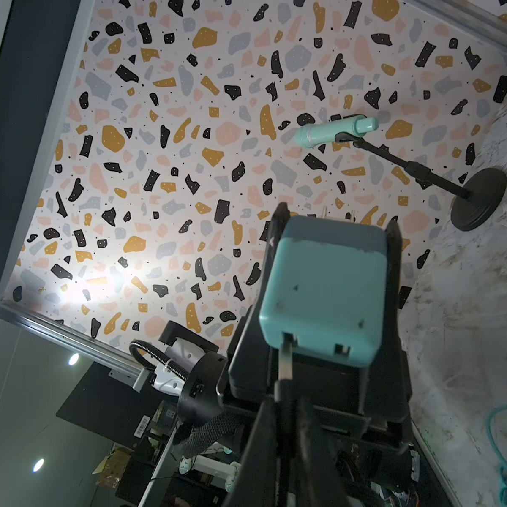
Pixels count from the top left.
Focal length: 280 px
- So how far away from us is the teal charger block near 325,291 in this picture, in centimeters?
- 9.5 centimeters
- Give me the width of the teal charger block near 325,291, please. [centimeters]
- 3.9 centimeters
